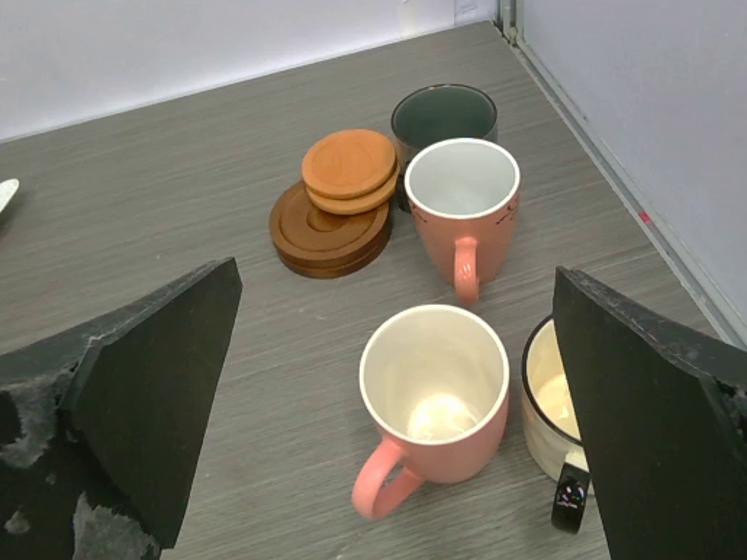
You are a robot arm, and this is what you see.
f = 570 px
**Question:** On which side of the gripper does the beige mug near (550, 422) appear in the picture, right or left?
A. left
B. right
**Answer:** B.

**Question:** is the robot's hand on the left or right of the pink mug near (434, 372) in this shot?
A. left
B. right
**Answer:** A.

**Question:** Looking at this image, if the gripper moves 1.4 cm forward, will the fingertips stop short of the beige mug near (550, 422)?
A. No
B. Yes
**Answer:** B.

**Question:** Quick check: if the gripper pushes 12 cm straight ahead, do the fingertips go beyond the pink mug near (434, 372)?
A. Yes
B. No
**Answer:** A.

